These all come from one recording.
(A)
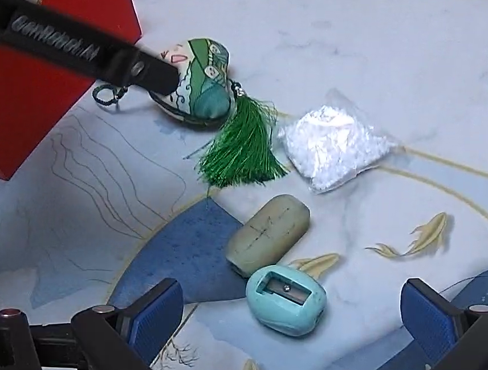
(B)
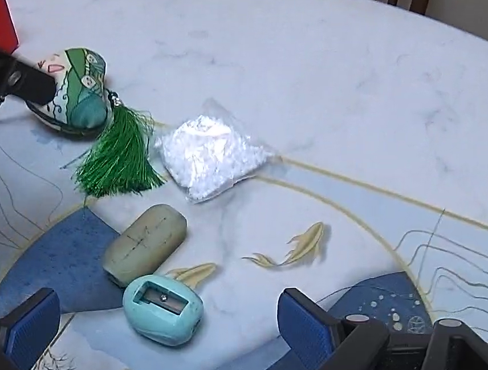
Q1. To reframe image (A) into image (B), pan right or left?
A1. Right.

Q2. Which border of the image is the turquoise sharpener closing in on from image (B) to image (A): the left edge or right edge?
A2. Right edge.

